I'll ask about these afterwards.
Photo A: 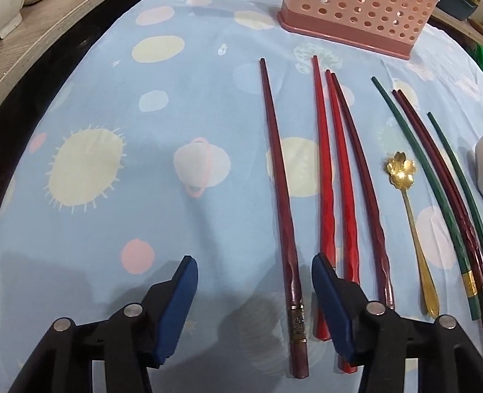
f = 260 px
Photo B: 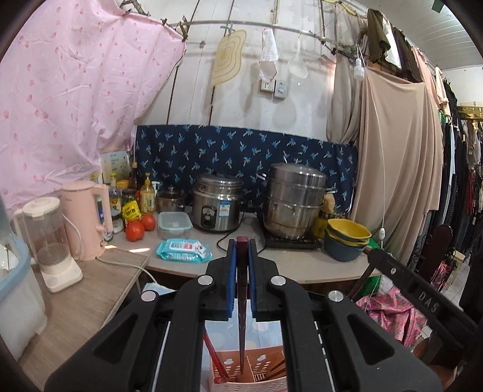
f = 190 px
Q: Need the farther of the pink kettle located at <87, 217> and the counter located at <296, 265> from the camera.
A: counter
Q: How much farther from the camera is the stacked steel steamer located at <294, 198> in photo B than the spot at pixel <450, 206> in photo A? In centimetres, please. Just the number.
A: 59.6
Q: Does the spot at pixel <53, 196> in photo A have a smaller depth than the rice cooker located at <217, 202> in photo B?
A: Yes.
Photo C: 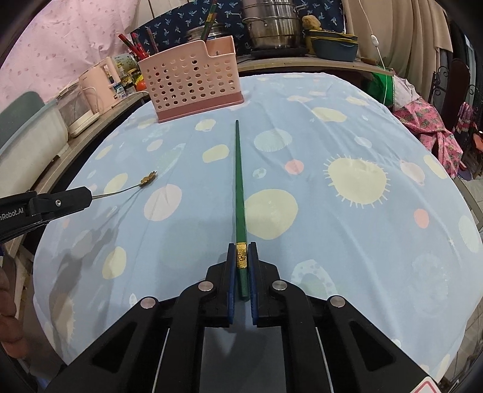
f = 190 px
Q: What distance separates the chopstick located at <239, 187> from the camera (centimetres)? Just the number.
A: 16.7
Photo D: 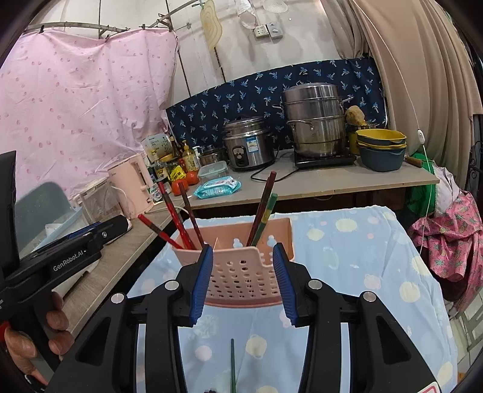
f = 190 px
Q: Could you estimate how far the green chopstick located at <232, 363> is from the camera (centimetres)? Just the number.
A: 20.8
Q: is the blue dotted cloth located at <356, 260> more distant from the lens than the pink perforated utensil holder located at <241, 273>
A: Yes.
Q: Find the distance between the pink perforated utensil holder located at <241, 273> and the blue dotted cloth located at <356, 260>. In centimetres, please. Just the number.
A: 24.8
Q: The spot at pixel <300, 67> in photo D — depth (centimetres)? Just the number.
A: 83.6
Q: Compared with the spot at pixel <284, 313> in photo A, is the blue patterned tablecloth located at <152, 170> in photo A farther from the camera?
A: Yes.
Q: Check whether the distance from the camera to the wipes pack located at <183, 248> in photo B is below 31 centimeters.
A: No.
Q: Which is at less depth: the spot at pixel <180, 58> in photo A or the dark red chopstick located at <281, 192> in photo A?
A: dark red chopstick located at <281, 192> in photo A
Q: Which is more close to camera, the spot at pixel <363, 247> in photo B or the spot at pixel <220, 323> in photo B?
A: spot at pixel <220, 323> in photo B
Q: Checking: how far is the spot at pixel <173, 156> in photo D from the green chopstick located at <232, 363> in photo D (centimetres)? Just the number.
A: 117.9
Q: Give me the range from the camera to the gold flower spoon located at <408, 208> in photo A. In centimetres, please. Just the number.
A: 15.3
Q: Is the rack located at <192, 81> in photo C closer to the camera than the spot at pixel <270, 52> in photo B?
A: Yes.
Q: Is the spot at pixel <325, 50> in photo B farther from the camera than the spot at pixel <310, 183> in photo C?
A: Yes.
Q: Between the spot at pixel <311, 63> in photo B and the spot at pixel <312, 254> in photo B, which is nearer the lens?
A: spot at pixel <312, 254> in photo B
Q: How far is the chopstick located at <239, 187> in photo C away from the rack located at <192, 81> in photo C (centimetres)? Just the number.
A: 25.6
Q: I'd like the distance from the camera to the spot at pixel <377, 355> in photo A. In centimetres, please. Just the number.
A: 5.0
